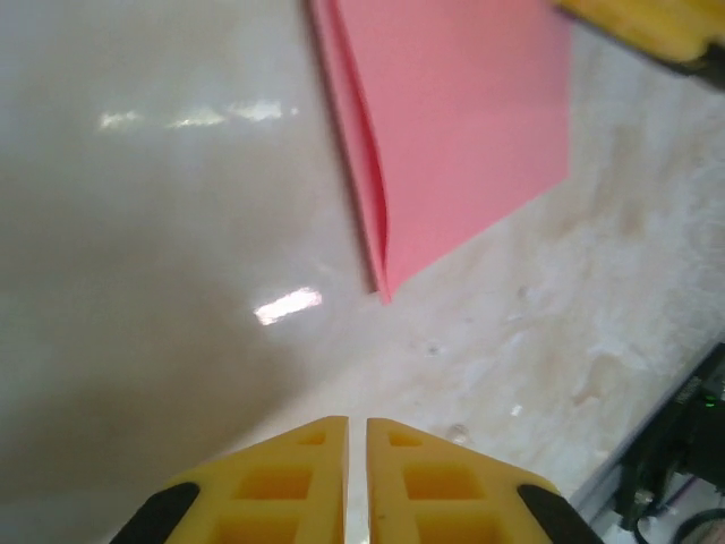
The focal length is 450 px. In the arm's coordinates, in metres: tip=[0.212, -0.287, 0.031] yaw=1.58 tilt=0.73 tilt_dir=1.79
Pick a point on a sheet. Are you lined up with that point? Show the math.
Sheet: at (476, 125)
Where the gripper would land if it went straight down: (307, 399)
Gap right in the picture: about 0.056 m
Gap up in the picture: about 0.063 m
Picture right, in the arm's axes = (cos(yaw), sin(yaw)) = (cos(1.58), sin(1.58)) = (-0.009, 1.000)
Picture up, in the arm's axes = (-sin(yaw), cos(yaw)) = (-1.000, -0.009)
Move = gap right * picture right + gap up * picture up = 0.056 * (-0.009, 1.000) + 0.063 * (-1.000, -0.009) = (-0.064, 0.055) m
Goal = tip + move = (0.212, -0.287) + (-0.064, 0.055) = (0.148, -0.232) m
Length of the move = sqrt((-0.064)^2 + 0.055^2) = 0.084 m
Lined up (within 0.02 m)? 0.084 >= 0.02, so no
